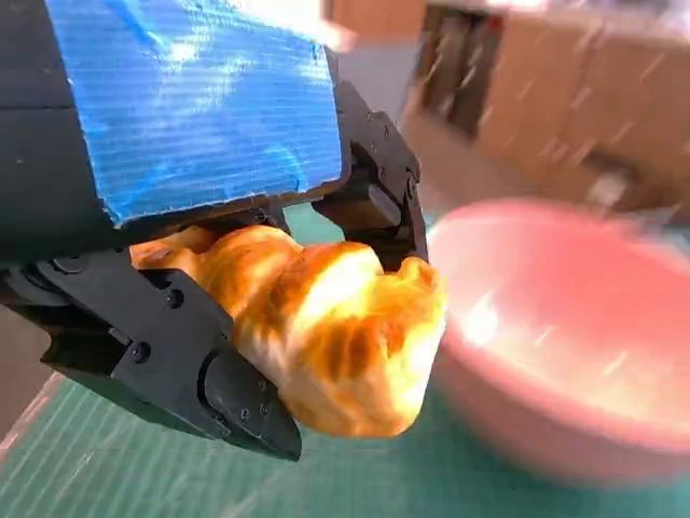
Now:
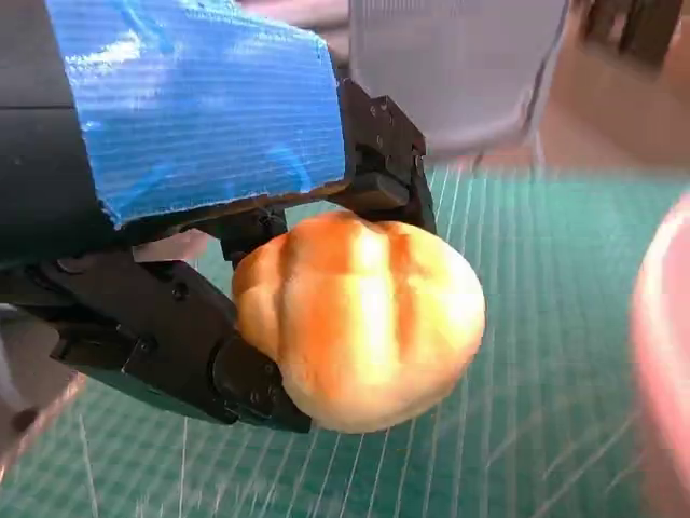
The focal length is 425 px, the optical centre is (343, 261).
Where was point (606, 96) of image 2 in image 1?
[440, 156]
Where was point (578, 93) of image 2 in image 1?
[419, 151]
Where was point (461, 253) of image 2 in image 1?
hidden
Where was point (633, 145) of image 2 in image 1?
[459, 196]
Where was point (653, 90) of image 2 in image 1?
[472, 155]
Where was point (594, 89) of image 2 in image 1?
[431, 149]
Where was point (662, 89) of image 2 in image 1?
[477, 155]
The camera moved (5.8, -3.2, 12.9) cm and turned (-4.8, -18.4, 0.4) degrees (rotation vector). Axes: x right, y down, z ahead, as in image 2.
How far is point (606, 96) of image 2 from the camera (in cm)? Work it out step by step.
In image 1: (440, 156)
Lens distortion: small
Corrected for the turn = (440, 156) rotated by (4.8, 18.4, -0.4) degrees = (605, 98)
Parallax in y = 98 - 96 = 2 px, too small to triangulate
Depth ≈ 203.8 cm
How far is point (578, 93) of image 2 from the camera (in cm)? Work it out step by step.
In image 1: (419, 151)
Lens distortion: small
Corrected for the turn = (419, 151) rotated by (4.8, 18.4, -0.4) degrees = (578, 94)
Parallax in y = 94 - 93 = 1 px, too small to triangulate
Depth ≈ 212.3 cm
